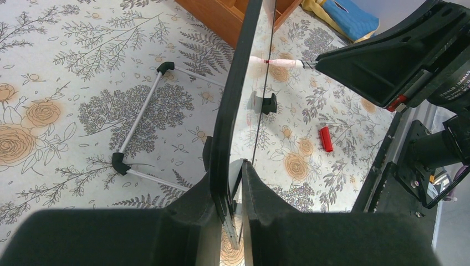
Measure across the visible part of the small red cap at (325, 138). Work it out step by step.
True size ≈ 4.0 cm
Endpoints: (323, 127), (328, 151)
Size in pixels = √((328 - 323)² + (151 - 127)²) = 25 px
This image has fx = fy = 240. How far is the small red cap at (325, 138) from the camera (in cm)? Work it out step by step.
Distance = focal length × true size / size in pixels = 240 × 4.0 / 25 = 38.4 cm
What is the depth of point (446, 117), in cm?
60.6
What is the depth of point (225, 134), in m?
0.081
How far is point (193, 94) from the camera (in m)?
0.319
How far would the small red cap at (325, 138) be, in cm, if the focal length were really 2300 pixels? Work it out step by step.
Distance = focal length × true size / size in pixels = 2300 × 4.0 / 25 = 368.0 cm
